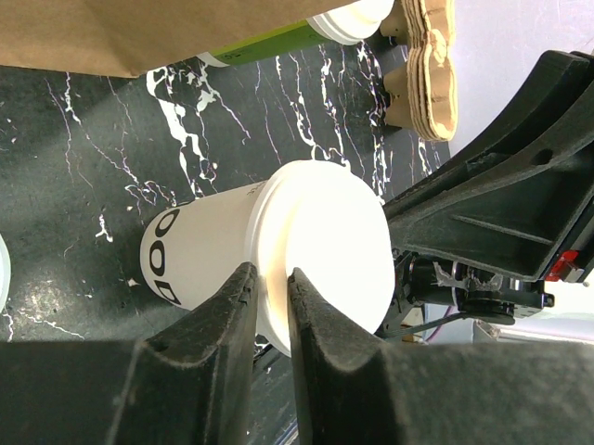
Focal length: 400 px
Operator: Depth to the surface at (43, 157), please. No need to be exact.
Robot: About 19 centimetres.
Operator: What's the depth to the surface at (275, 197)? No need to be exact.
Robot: 16 centimetres.
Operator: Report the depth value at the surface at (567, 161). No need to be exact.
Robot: 18 centimetres, roughly.
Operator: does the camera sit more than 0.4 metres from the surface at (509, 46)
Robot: yep
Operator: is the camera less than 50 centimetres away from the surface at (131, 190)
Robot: yep
